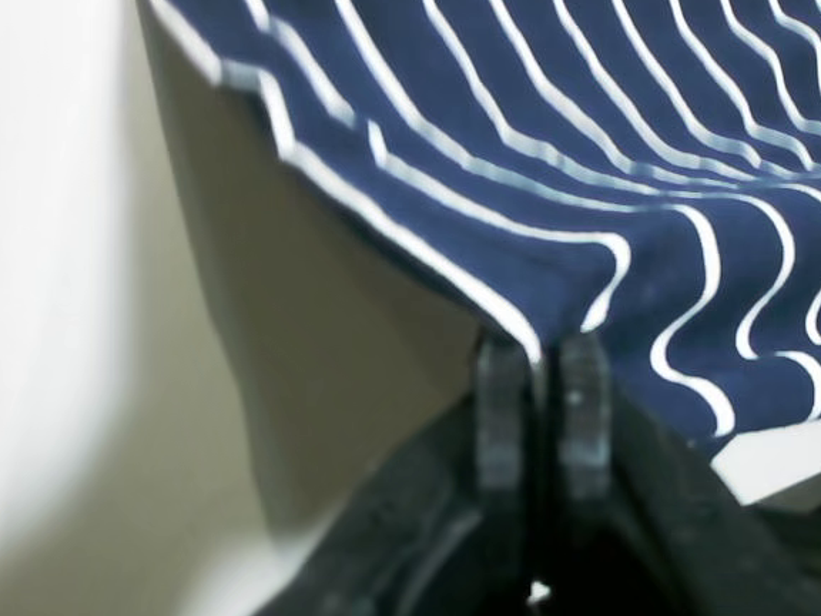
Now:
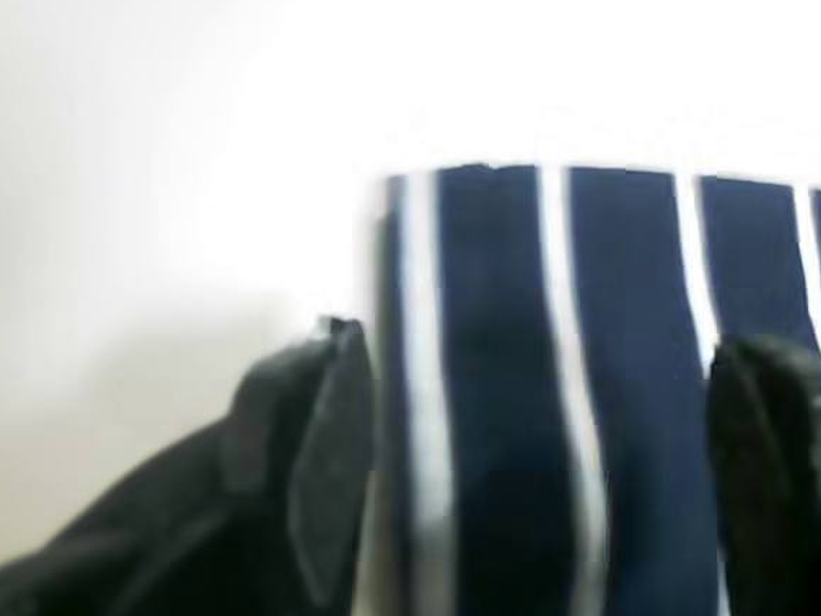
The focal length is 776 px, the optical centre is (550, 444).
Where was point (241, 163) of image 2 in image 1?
out of view
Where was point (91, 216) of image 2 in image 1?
out of view
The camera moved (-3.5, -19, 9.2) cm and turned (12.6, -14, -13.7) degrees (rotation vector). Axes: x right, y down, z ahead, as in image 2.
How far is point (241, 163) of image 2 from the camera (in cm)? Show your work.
Same point in image 1: out of view, so can't triangulate
Estimated depth ≈ 15.8 cm
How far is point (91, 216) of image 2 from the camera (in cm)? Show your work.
Same point in image 1: out of view, so can't triangulate
Estimated depth ≈ 15.1 cm
